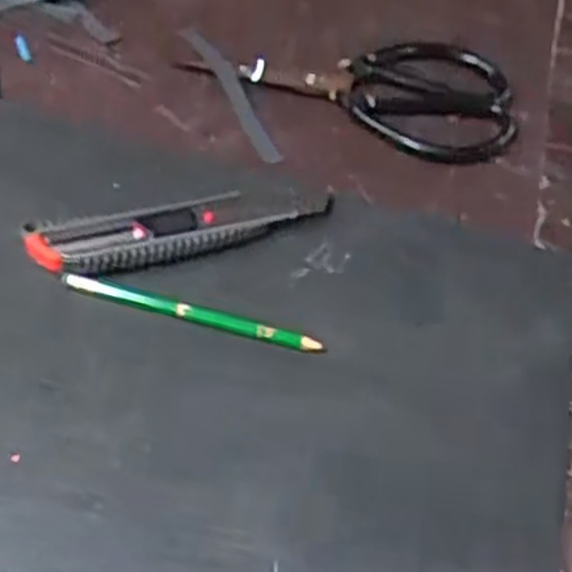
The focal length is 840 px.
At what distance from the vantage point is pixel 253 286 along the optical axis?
450 millimetres

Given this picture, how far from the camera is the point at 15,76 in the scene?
1.758 ft

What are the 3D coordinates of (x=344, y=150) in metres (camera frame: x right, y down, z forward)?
(0.035, -0.083, 0.527)

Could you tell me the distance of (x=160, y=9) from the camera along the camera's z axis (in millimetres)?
616

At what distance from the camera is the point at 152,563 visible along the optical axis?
0.346m

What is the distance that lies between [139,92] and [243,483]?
0.933 feet

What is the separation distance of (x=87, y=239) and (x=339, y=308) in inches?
5.52

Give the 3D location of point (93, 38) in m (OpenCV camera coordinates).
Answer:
(-0.131, -0.168, 0.574)

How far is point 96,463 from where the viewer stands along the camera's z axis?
373 millimetres

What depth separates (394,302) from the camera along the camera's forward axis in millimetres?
463

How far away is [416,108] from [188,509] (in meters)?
0.318

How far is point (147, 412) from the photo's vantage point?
1.286 feet

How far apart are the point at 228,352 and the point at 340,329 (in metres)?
0.061

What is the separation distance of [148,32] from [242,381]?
0.283 meters

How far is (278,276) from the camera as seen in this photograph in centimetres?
45.8

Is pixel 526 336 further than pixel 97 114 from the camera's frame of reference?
No

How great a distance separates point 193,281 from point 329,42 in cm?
27.1

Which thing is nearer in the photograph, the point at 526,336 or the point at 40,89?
the point at 526,336

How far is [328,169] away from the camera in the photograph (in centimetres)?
51.8

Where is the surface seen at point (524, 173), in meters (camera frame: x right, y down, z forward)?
(0.145, -0.068, 0.533)
